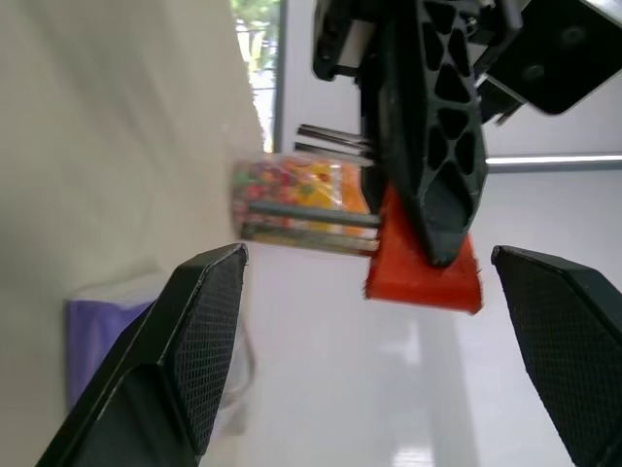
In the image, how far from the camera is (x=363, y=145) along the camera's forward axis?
0.12 meters

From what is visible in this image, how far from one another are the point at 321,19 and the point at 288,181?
43.7 centimetres

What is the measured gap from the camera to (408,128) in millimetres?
97

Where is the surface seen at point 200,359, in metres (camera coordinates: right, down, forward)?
(-0.019, 0.023, 0.069)

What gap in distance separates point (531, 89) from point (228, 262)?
140 millimetres

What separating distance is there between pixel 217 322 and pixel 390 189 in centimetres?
5.5

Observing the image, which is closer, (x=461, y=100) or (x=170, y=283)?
(x=170, y=283)

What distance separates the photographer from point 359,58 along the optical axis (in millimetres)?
128

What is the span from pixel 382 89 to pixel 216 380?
8.4 cm

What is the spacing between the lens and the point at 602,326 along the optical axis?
6.4cm

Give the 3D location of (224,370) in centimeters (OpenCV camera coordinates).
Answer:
(-1.8, 3.0, 8.3)

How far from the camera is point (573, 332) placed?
6.9 centimetres

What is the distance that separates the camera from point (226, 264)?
87mm

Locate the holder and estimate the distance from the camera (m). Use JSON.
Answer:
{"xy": [423, 277], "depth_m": 0.097}

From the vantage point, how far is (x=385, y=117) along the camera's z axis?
102 millimetres

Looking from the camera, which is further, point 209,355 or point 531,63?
point 531,63

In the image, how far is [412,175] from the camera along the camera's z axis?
0.10 meters

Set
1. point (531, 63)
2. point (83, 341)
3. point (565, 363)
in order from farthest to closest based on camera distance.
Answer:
point (83, 341)
point (531, 63)
point (565, 363)
